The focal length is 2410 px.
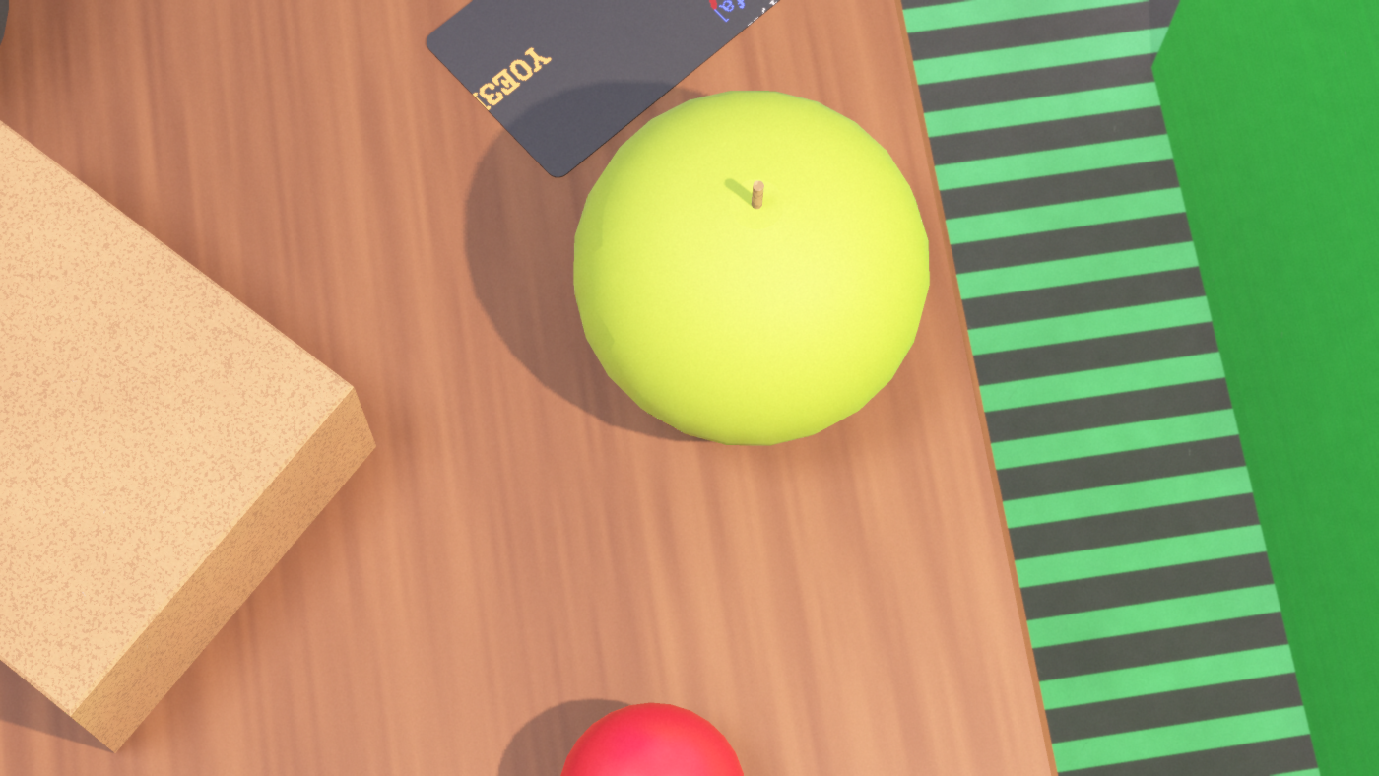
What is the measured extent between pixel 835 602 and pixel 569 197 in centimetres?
12.6

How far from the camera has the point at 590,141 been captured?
0.624m

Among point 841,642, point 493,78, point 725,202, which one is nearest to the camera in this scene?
point 725,202

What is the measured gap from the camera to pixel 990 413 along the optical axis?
4.559ft

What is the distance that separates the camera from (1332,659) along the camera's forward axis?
4.176 feet

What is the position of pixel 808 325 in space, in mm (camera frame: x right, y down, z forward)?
(26, -14, 535)

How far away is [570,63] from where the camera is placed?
0.631m

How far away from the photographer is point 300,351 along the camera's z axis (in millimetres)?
555

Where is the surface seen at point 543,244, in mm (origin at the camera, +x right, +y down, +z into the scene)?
(-37, -37, 615)

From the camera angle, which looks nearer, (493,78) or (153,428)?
(153,428)

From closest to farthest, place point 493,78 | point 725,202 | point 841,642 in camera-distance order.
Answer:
1. point 725,202
2. point 841,642
3. point 493,78

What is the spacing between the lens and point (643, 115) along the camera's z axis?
2.057 ft

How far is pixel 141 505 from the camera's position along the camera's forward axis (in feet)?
1.781

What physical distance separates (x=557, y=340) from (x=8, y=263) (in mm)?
134

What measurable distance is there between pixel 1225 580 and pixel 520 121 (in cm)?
83.1

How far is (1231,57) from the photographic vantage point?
1299 millimetres

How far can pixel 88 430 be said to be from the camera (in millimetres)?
548

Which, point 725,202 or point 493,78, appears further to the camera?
point 493,78

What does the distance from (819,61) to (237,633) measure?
210 millimetres

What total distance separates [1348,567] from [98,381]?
825mm

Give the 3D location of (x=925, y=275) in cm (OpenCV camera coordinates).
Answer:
(5.5, -2.6, 56.0)

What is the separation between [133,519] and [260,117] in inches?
5.17
